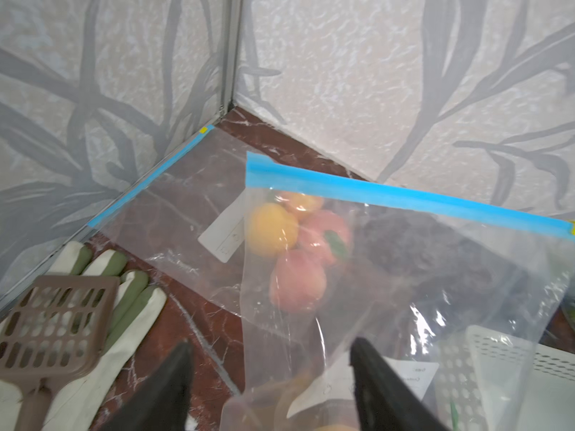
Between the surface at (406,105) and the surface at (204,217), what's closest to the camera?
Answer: The surface at (204,217).
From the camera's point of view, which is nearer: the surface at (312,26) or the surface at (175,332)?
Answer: The surface at (175,332).
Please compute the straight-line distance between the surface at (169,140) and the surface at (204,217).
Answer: Roughly 7.5 inches.
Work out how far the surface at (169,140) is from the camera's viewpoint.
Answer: Roughly 17.9 inches.
